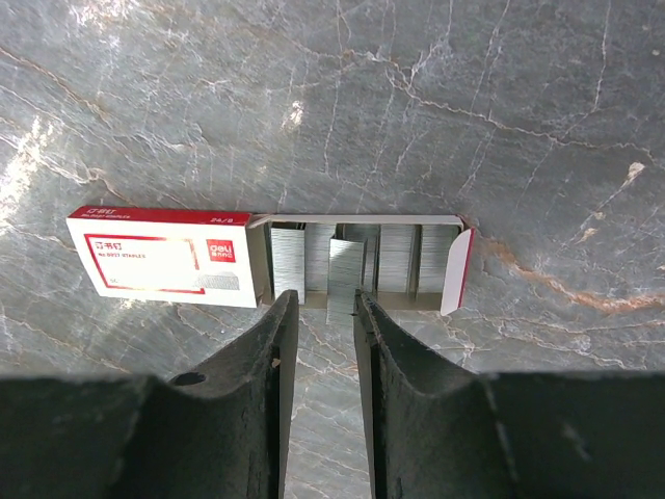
**What's the camera depth reading for the slid-open box at (167,260)?**
About 0.155 metres.

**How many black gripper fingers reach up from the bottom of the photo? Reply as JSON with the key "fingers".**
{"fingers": 2}

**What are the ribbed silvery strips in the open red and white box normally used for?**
They are staples, normally loaded into a stapler to fasten sheets of paper together.

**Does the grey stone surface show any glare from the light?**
Yes, there are bright shiny reflections on it, most noticeably along the left edge.

